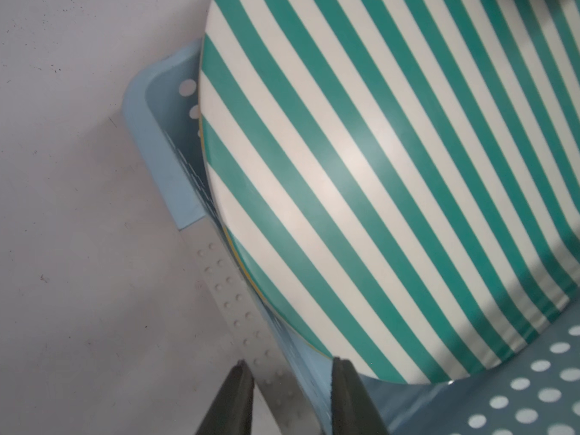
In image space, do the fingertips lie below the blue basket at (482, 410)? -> no
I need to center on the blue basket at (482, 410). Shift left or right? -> right
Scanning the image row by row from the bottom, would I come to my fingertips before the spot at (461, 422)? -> no
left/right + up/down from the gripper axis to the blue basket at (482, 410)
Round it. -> 0.11 meters right, 0.06 meters down
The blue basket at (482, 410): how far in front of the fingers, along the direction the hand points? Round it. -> 0.02 meters
